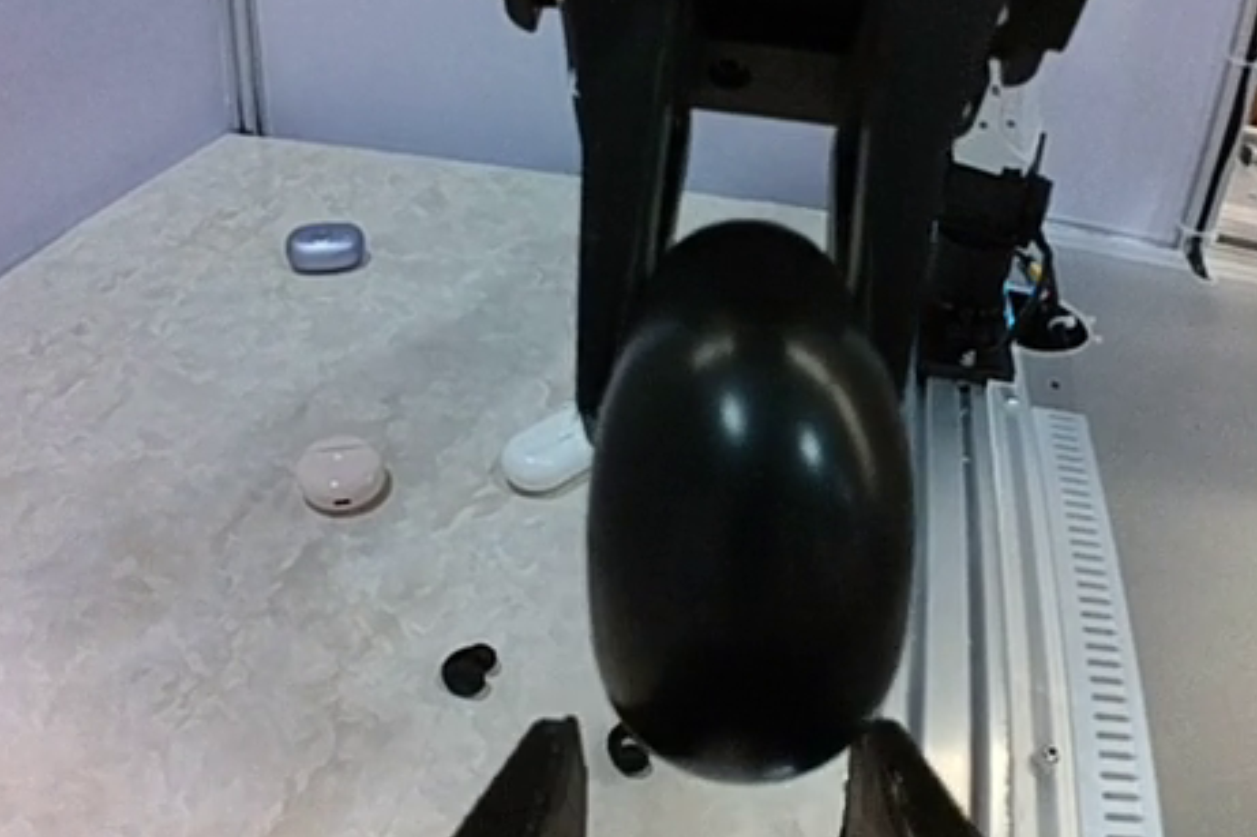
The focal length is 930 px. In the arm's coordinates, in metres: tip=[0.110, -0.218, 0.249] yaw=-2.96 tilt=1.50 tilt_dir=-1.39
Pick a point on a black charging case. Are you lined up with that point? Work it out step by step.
Black charging case: at (745, 503)
Going straight down, the gripper lands at: (714, 764)
Gap right in the image ≈ -0.002 m
Gap up in the image ≈ -0.011 m, ignoring height (the point only appears above the landing spot because of the viewpoint)
Image right, in the arm's axes = (cos(yaw), sin(yaw)) = (cos(-2.96), sin(-2.96)) = (-0.984, -0.181)
Image up, in the arm's axes = (-sin(yaw), cos(yaw)) = (0.181, -0.984)
Move = gap right · image right + gap up · image up = -0.002 · (-0.984, -0.181) + (-0.011) · (0.181, -0.984) = (0.000, 0.011) m
New position = tip + move = (0.110, -0.218) + (0.000, 0.011) = (0.110, -0.207) m
Length of the move = √(0.000² + 0.011²) = 0.011 m
Lined up (within 0.02 m)? 0.011 < 0.02, so yes
